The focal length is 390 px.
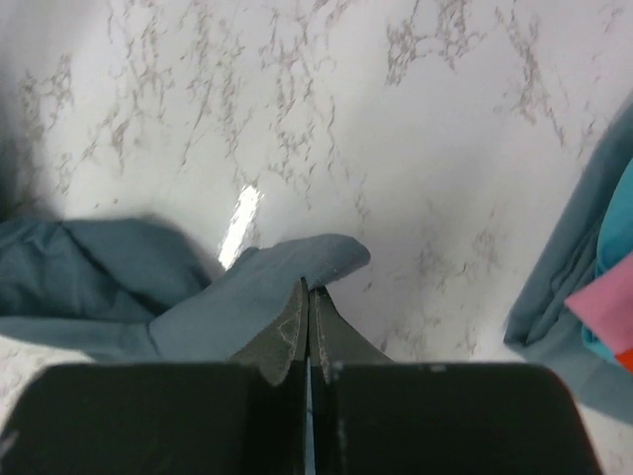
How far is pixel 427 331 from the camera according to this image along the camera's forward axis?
1.088 feet

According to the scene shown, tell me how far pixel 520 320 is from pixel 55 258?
427 millimetres

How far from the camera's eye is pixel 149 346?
32.6cm

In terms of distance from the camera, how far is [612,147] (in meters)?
0.28

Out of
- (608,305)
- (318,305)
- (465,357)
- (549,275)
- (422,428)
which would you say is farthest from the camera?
(465,357)

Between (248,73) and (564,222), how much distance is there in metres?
0.29

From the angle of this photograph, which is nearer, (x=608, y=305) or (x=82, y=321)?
(x=608, y=305)

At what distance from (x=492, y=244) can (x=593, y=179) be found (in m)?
0.09

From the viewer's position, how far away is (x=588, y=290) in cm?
25.4

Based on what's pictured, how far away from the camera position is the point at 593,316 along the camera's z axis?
24.9cm

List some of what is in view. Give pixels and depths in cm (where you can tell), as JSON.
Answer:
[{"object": "slate blue-grey t-shirt", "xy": [248, 287]}, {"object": "desk", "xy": [298, 99], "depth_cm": 33.5}]

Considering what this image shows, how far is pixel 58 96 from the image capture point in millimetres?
381

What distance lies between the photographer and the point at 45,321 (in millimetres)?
349

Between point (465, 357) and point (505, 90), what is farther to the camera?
point (465, 357)

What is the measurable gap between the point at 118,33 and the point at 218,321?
0.952 ft

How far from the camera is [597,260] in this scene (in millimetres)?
269

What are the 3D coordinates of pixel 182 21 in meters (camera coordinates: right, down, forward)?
(-0.120, -0.197, 0.349)

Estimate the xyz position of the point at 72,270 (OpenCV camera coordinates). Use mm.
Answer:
(-233, 31, 369)
